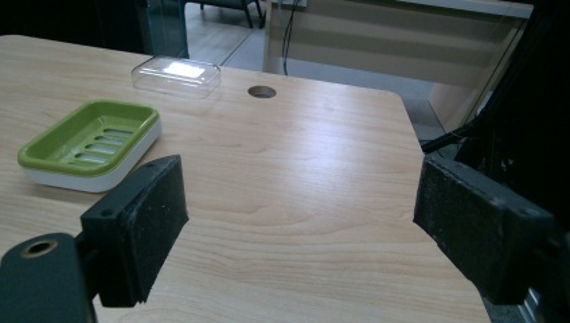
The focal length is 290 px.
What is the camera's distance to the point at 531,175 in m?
0.93

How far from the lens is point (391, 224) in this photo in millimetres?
288

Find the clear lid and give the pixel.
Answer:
(175, 73)

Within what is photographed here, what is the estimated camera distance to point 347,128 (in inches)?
16.58

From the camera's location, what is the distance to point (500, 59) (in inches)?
51.43

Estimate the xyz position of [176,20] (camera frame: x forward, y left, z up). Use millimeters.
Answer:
(1644, 609, 793)

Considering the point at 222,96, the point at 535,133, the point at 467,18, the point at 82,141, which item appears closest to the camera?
the point at 82,141

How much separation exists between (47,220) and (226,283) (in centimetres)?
17.5

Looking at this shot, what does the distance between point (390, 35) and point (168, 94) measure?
3.780 ft

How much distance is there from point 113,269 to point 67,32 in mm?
1425

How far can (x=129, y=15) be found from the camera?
1275 millimetres

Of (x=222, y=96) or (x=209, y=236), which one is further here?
(x=222, y=96)

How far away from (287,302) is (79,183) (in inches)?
8.61

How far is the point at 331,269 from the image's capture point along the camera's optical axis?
244mm

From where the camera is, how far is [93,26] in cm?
118.8

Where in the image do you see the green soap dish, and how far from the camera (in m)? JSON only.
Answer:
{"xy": [88, 140], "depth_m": 0.333}

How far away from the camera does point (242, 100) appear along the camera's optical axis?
0.47m

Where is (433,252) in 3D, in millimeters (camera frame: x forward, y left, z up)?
(263, -135, -83)

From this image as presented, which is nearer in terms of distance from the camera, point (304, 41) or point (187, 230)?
point (187, 230)
